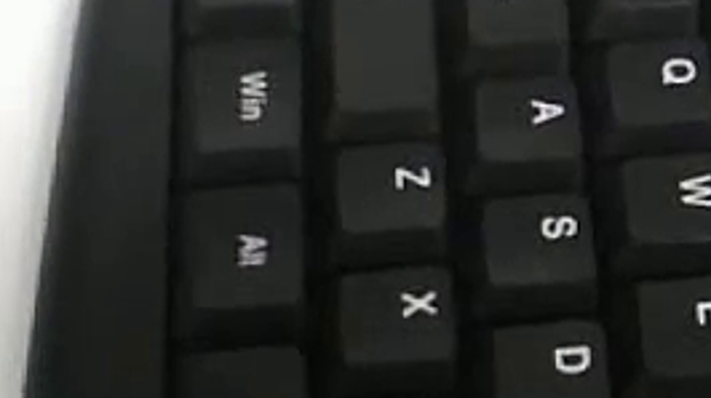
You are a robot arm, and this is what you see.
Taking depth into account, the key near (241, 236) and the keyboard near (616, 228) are 4.9 cm apart.
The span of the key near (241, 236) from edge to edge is 1.6 cm.
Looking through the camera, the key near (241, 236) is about 17.4 cm away.
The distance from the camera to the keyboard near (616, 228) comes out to 17.4 cm.
